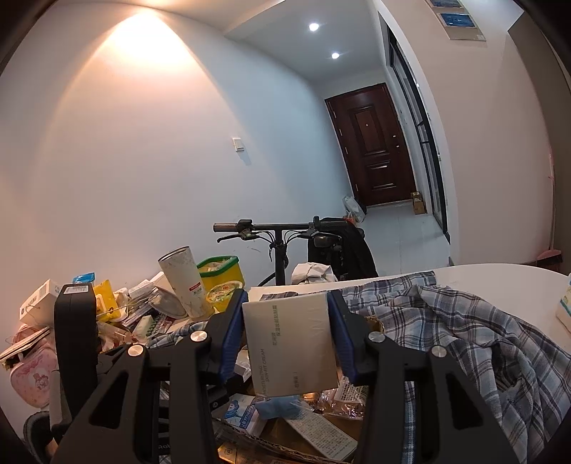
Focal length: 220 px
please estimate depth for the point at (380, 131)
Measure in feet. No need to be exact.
Somewhere near 11 ft.

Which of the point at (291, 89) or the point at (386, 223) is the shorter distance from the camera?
The point at (291, 89), I think.

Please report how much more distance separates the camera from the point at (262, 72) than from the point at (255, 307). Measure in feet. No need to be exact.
It's 5 ft deeper.

